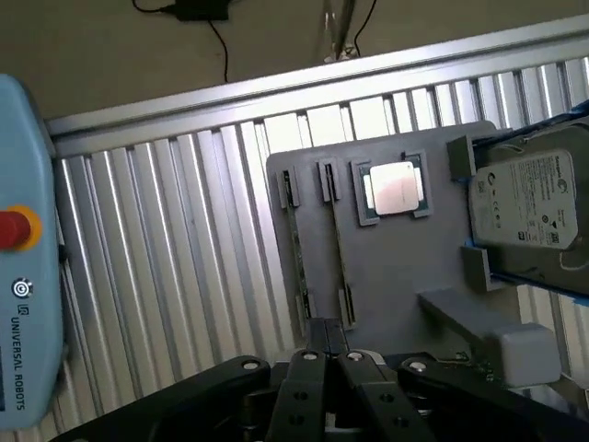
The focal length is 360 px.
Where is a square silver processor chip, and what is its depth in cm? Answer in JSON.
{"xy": [393, 183], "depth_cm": 30.9}
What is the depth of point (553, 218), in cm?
21.9
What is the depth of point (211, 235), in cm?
33.3
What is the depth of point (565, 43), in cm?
32.8
